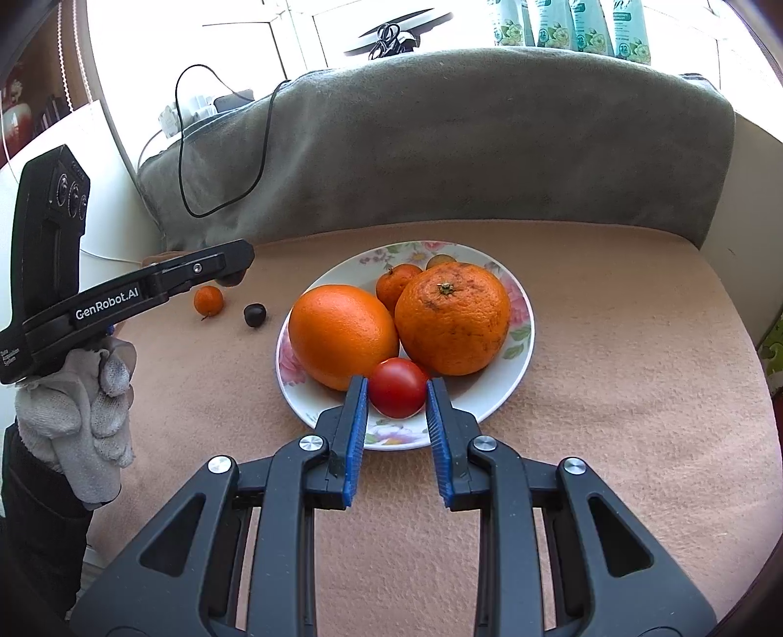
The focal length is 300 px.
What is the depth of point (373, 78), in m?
0.208
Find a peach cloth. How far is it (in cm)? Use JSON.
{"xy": [642, 379], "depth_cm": 15.1}
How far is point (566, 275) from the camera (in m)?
0.231
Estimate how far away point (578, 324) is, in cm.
19.8
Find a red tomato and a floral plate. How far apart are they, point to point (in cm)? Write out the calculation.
Red tomato: at (398, 381), depth ~ 11.6 cm
Floral plate: at (479, 392), depth ~ 16.3 cm
Gap in the image plane ~ 5.1 cm
Depth gap = 16.3 - 11.6 = 4.7 cm
Total distance = sqrt(gap in the image plane**2 + depth gap**2) = sqrt(5.1**2 + 4.7**2) = 6.9 cm
